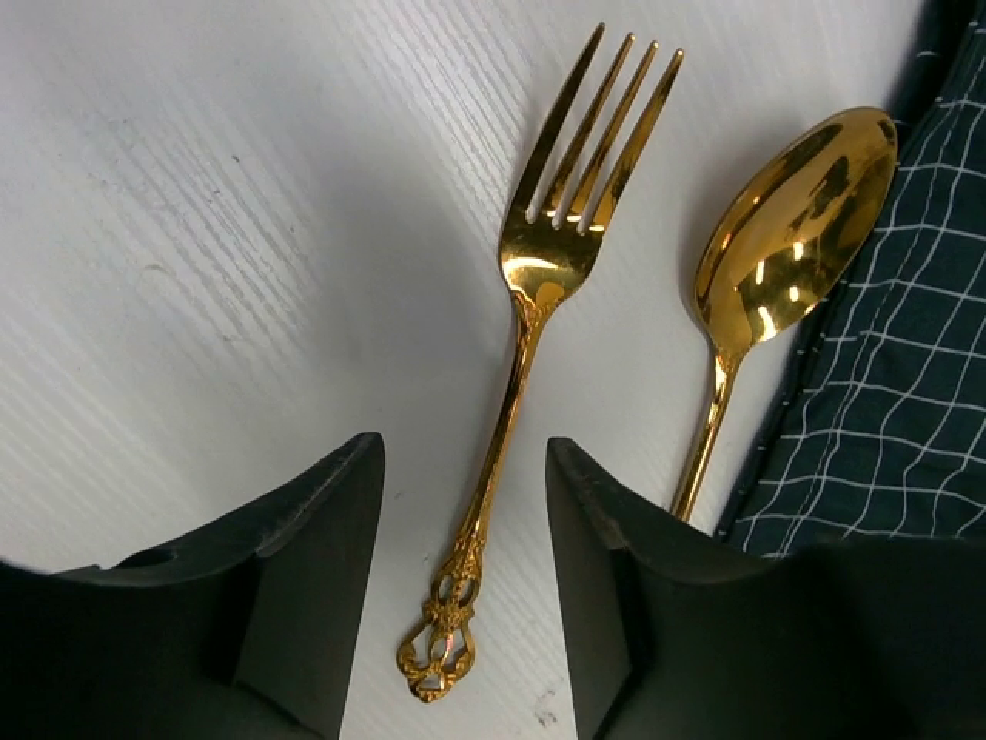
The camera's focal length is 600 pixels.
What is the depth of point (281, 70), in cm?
13.6
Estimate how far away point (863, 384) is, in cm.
18.2
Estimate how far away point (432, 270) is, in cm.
15.6
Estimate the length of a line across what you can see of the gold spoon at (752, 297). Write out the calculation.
True span ≈ 3.1 cm
Edge pixels: (700, 264), (794, 323)
Span in pixels = √((794 - 700)² + (323 - 264)²) = 111 px
